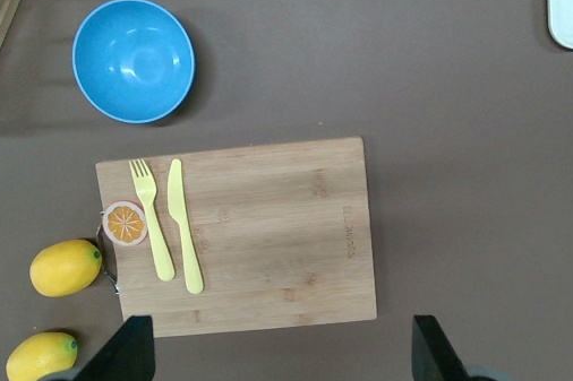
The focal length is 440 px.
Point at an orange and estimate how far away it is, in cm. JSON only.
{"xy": [122, 219], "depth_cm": 54.4}
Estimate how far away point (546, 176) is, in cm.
54.3
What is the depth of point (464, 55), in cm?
52.4
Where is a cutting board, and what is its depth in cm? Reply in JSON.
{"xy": [279, 211], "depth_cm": 54.4}
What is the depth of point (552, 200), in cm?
54.7
